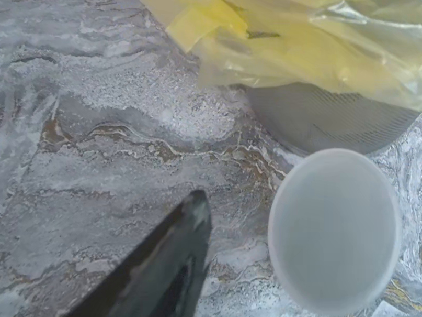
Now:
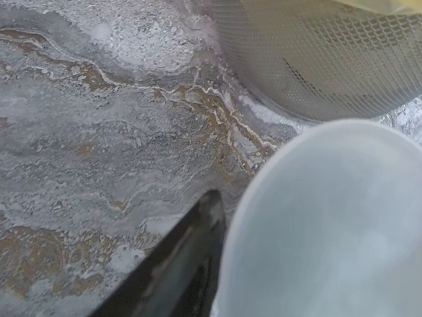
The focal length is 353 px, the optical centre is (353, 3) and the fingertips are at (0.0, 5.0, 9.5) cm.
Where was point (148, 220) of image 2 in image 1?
[218, 254]
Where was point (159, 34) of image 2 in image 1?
[207, 110]
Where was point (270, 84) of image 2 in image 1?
[295, 135]
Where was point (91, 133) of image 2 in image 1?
[168, 194]
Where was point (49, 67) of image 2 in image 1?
[133, 149]
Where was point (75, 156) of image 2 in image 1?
[160, 213]
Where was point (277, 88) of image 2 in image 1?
[301, 137]
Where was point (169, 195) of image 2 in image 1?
[231, 233]
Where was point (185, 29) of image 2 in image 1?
[226, 102]
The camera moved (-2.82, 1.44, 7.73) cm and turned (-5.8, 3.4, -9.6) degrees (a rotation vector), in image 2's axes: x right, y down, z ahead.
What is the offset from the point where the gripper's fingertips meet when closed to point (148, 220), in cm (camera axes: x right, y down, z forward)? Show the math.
Match in image 1: (218, 254)
Lens distortion: small, but non-square pixels can throw off triangulation
Depth ≈ 20.8 cm
Right of the camera ≈ -12.1 cm
Down from the camera ≈ 12.0 cm
Offset = (right, down, depth) - fingertips = (-12.1, 12.0, 20.8) - (0.0, 5.0, 9.5) = (-12.1, 7.0, 11.3) cm
Is that point where the fingertips would close? no
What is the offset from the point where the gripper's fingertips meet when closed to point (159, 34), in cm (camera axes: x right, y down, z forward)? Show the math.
Match in image 1: (207, 110)
Lens distortion: small, but non-square pixels can throw off triangulation
Depth ≈ 26.2 cm
Right of the camera ≈ -14.5 cm
Down from the camera ≈ 2.1 cm
Offset = (right, down, depth) - fingertips = (-14.5, 2.1, 26.2) - (0.0, 5.0, 9.5) = (-14.5, -2.9, 16.7) cm
Is that point where the fingertips would close? no
